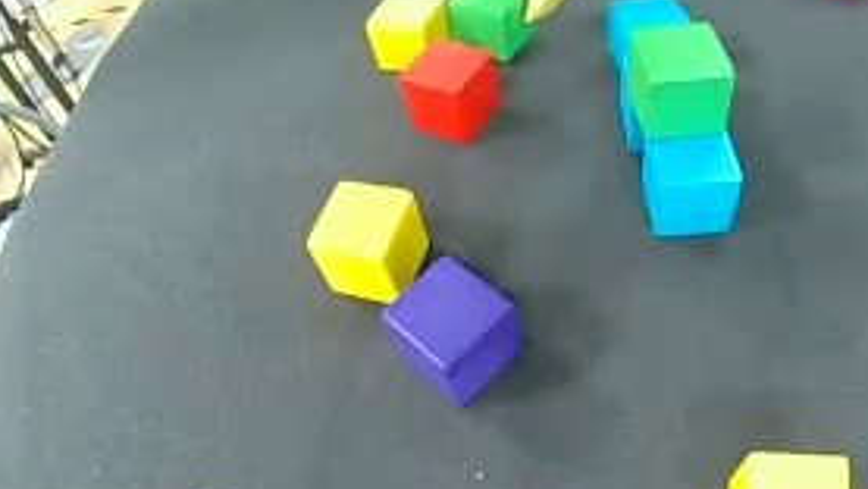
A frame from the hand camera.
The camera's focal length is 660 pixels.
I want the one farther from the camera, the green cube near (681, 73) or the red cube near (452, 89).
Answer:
the red cube
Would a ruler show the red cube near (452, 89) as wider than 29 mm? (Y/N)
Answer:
Y
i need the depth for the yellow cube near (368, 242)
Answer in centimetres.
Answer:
21.7 cm
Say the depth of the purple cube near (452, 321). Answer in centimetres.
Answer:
19.8 cm
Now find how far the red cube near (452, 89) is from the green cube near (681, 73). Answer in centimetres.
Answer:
9.4 cm
